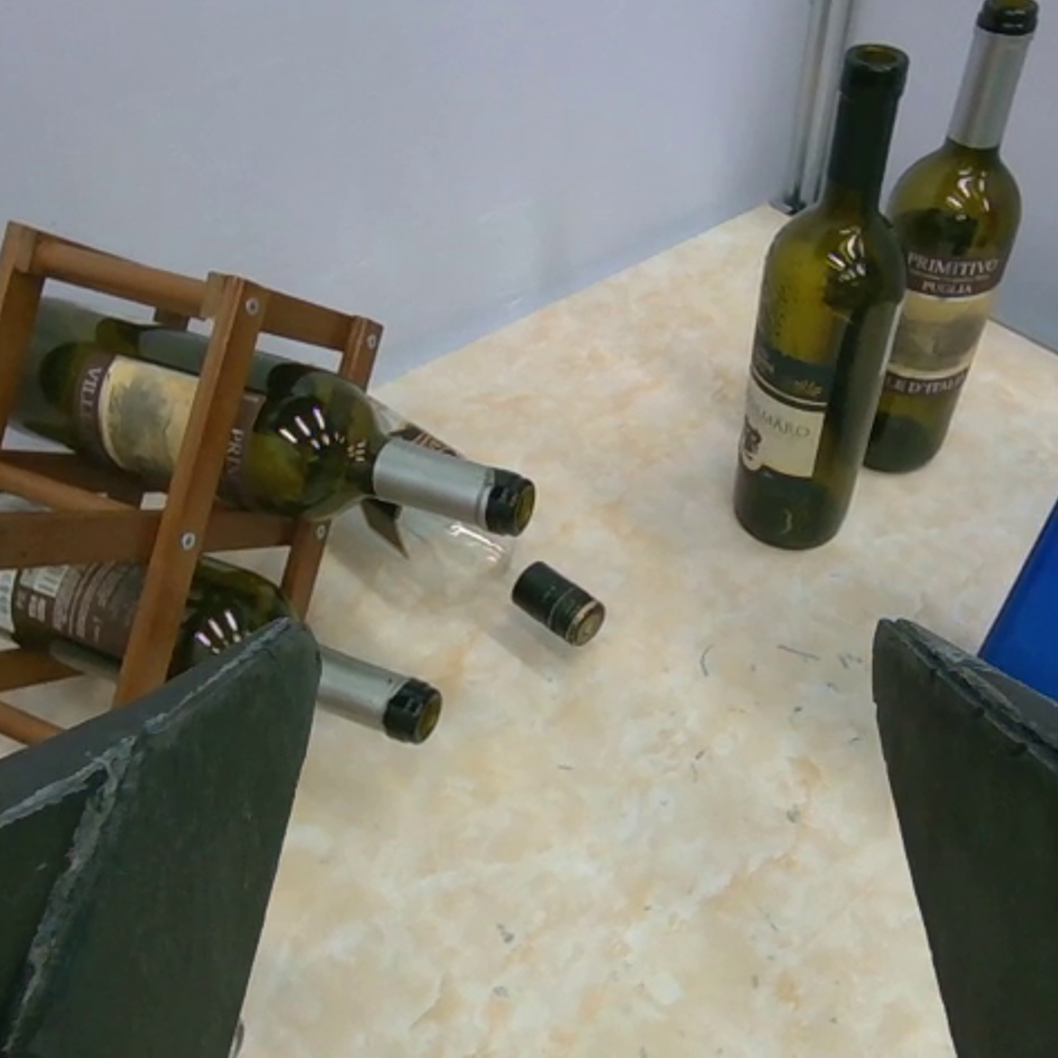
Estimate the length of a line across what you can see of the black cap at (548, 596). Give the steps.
Physical size ≈ 5.5 cm
Opposite edges: (519, 574), (596, 632)
Size in pixels = √((596 − 519)² + (632 − 574)²) = 96 px
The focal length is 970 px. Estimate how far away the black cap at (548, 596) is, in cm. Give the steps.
Distance from the camera = focal length × physical size / size in pixels = 970 × 5.5 / 96 = 55.6 cm
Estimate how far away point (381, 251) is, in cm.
69.7
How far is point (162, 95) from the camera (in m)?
0.55
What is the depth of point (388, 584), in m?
0.60
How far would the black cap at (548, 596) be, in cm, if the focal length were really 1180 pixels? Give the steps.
Distance from the camera = focal length × physical size / size in pixels = 1180 × 5.5 / 96 = 67.6 cm
